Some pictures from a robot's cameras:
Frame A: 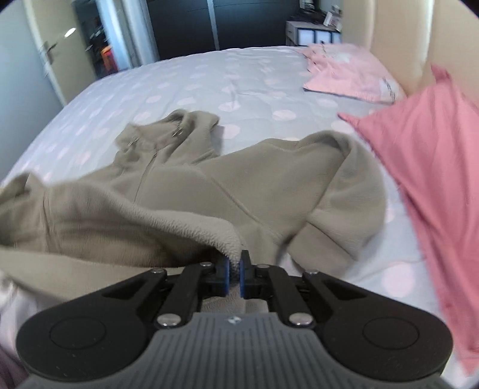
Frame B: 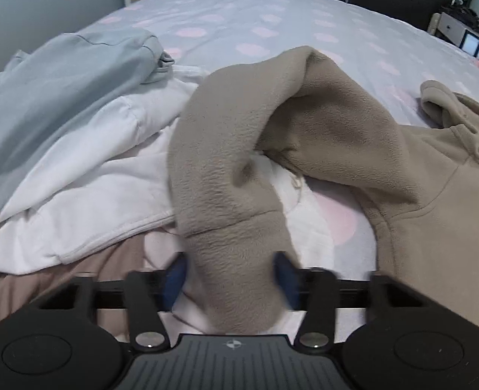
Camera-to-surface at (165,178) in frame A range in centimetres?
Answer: That's 44.2 centimetres.
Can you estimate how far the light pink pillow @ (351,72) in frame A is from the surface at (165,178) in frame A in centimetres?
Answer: Approximately 83.1 centimetres.
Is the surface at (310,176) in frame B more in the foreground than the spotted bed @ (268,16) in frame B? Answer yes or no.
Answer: Yes.
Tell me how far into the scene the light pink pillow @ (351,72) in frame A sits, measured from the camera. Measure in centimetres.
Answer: 73.8 centimetres from the camera.
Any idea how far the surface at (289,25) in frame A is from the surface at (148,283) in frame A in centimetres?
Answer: Estimated: 210.2 centimetres.
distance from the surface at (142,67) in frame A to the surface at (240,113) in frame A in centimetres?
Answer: About 116.1 centimetres apart.
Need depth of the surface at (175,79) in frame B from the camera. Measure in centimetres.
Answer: That's 30.1 centimetres.
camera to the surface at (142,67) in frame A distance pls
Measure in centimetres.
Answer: Maybe 130.1 centimetres.
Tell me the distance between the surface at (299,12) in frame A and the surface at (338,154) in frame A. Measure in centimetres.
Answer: I get 212.2 centimetres.
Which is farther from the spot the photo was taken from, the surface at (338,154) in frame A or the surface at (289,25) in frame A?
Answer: That would be the surface at (289,25) in frame A.
